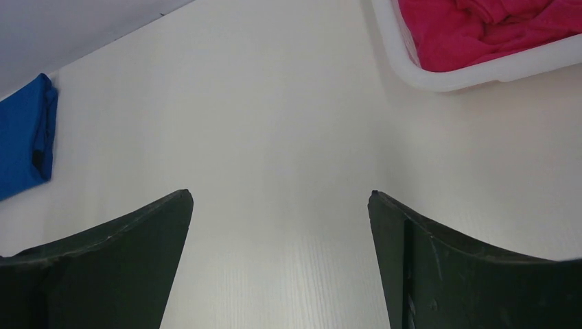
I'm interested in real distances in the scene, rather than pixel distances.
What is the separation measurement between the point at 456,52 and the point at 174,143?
368 millimetres

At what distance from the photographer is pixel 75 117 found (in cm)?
55.3

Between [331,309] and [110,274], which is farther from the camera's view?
[331,309]

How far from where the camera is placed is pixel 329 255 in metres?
0.311

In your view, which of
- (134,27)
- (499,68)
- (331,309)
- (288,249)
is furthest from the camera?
(134,27)

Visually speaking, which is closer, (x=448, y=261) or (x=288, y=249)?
(x=448, y=261)

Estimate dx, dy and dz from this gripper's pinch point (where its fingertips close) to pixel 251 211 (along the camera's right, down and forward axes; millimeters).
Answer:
(-38, 41, 210)

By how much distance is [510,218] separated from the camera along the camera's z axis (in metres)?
0.256

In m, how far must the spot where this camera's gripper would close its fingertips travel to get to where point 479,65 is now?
0.169

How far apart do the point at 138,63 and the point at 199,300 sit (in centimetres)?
40.4

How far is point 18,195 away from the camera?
0.574m

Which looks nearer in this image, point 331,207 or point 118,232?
point 118,232

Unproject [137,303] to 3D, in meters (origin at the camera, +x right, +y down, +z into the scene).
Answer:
(-0.051, 0.048, 0.099)

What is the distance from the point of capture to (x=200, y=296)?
36.1cm

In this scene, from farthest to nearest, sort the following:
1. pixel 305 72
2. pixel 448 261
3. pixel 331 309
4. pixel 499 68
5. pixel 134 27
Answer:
pixel 134 27, pixel 305 72, pixel 331 309, pixel 499 68, pixel 448 261

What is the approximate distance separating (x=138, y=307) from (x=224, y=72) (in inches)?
14.76

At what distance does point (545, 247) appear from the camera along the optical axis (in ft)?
0.794

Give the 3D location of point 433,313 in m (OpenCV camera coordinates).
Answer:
(0.040, 0.041, 0.079)

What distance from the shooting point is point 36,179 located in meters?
0.527

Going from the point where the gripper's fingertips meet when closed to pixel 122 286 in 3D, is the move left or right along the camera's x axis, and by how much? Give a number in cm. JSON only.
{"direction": "left", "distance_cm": 4.5}

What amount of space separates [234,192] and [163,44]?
0.997ft

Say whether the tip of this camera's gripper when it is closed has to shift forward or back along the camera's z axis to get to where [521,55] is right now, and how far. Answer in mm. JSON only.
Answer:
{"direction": "forward", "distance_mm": 41}

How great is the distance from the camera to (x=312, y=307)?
306mm

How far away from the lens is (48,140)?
1.824ft

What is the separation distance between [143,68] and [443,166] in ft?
1.590

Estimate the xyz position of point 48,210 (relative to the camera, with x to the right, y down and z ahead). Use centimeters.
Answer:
(-43.2, 8.5, 52.5)

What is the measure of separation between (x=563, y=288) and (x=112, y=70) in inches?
25.31
